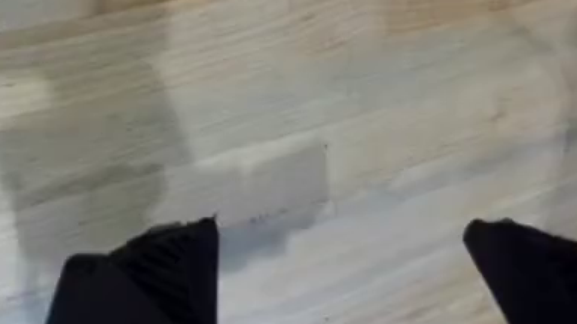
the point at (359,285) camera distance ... 15.6 inches.
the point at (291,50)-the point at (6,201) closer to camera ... The point at (6,201).
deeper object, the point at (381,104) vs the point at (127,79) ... The point at (381,104).
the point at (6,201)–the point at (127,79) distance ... 3.7 inches.
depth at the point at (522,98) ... 17.1 inches.
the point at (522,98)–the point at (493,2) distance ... 3.0 inches.
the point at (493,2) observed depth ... 16.0 inches.
